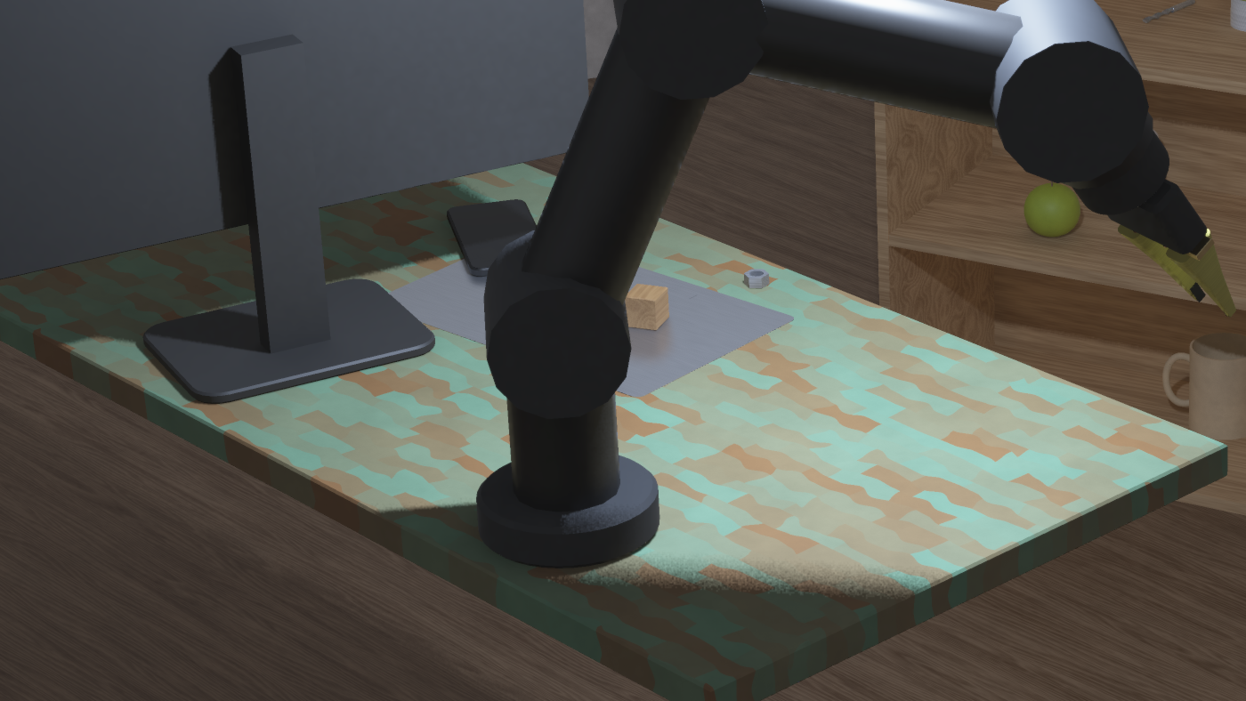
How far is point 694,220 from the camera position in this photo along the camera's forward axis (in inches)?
226.82

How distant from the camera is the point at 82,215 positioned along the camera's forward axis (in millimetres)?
3112

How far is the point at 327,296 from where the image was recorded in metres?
3.310

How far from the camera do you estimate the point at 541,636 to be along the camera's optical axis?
458.6 cm

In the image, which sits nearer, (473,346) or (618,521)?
(618,521)

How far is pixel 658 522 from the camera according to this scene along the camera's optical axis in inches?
113.67

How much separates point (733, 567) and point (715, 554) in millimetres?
25

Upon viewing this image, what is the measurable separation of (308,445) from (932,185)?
81.18 inches

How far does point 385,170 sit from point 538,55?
6.53 inches

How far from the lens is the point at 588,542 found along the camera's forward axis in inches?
111.48

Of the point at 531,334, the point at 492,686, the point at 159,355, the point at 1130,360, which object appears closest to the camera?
the point at 531,334

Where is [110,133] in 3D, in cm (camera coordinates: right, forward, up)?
(-42.1, 309.7, 17.8)

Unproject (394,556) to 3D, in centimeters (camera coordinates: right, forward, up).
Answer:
(-29.1, 479.8, -26.3)

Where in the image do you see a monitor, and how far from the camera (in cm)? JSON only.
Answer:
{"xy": [266, 149], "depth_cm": 313.4}

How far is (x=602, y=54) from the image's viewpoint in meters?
6.339

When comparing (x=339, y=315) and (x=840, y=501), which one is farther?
(x=339, y=315)

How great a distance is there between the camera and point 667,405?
3.095 m

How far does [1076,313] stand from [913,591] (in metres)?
2.429

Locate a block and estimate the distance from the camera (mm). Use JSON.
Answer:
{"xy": [647, 306], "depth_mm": 3223}
